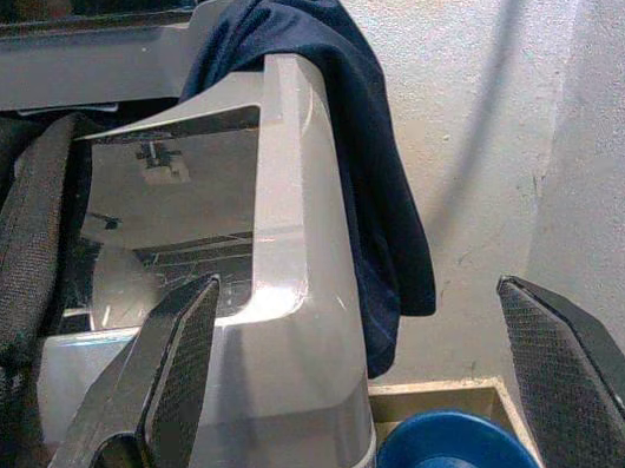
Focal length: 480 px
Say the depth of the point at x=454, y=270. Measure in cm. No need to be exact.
About 67cm from the camera.
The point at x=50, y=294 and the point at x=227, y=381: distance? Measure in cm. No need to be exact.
The distance is about 5cm.
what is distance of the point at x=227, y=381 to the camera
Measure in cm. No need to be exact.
11cm, roughly.
